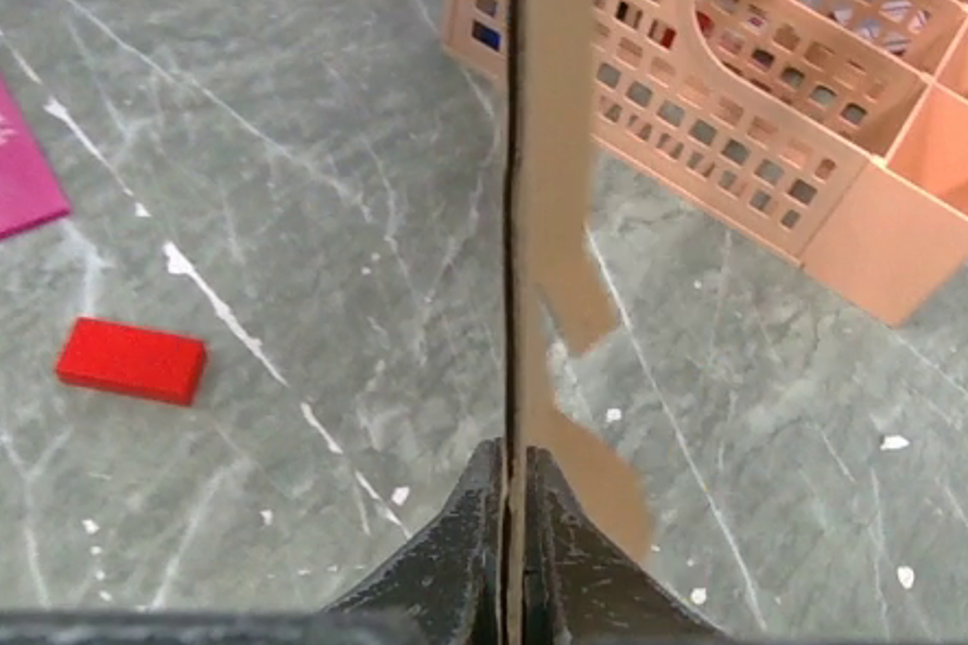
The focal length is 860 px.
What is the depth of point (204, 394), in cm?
39.1
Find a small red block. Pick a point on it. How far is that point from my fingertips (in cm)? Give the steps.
Where the fingertips would meet: pixel (533, 466), depth ≈ 14.9 cm
Small red block: pixel (114, 357), depth ≈ 37.8 cm
Forward = object depth - fingertip depth = 37.8 - 14.9 = 22.9 cm
Right of the fingertips ≈ -18.4 cm
Down from the fingertips ≈ -1.9 cm
Distance = √(forward² + right² + down²) = √(22.9² + (-18.4)² + (-1.9)²) = 29.4 cm
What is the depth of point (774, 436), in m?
0.434
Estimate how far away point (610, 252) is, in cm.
47.2
